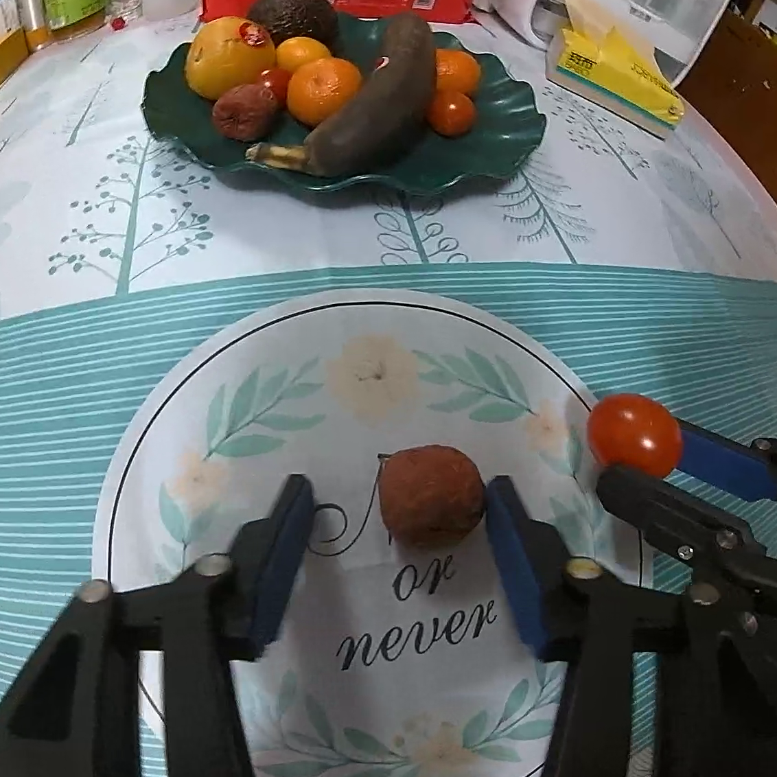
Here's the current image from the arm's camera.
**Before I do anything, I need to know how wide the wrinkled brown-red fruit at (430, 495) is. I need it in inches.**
That'd be about 1.2 in.

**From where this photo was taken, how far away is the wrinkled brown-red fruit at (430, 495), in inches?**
The camera is 4.3 in from the wrinkled brown-red fruit at (430, 495).

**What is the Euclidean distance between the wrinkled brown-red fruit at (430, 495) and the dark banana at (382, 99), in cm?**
16.7 cm or so.

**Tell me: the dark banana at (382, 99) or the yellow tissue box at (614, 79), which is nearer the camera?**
The nearer one is the dark banana.

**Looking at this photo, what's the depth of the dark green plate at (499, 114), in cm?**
Looks like 22.3 cm.

